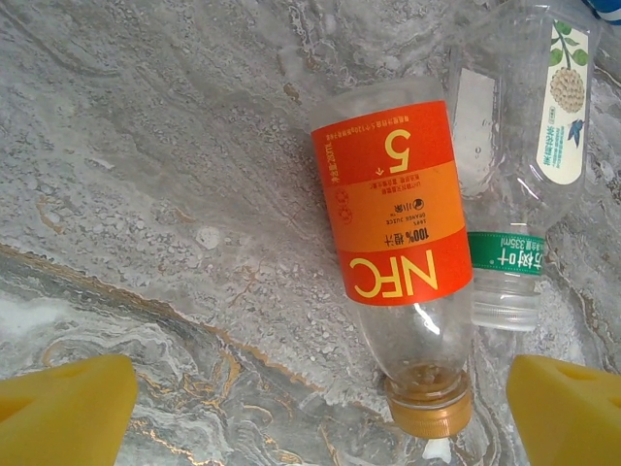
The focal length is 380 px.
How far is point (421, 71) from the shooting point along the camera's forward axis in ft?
0.722

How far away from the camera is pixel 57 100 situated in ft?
0.501

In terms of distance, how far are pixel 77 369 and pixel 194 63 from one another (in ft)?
0.462

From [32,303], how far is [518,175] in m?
0.217

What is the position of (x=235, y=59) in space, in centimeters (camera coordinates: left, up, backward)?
(3.8, 8.2, -18.0)

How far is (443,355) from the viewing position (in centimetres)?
17.1

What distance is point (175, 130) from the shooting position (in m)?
0.169

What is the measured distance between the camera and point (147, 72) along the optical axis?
16.5 centimetres

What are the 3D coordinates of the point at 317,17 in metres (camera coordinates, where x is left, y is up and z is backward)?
(-0.001, 0.112, -0.196)

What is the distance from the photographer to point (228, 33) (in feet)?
0.586

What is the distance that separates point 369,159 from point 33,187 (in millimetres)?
132

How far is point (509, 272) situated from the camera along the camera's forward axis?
0.603 feet

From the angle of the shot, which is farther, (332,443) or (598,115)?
(598,115)

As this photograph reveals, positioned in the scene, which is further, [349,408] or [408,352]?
[349,408]

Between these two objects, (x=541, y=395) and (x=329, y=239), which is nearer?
(x=541, y=395)

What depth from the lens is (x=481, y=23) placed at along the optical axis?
23.8 cm

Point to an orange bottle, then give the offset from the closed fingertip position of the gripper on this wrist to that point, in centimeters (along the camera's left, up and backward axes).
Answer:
(398, 204), offset (-3.0, 4.6, -5.1)

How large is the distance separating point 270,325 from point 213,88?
11.5cm

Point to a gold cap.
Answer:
(427,417)

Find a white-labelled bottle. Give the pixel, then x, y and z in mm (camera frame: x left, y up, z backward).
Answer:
[524, 165], at (-98, 32, -177)
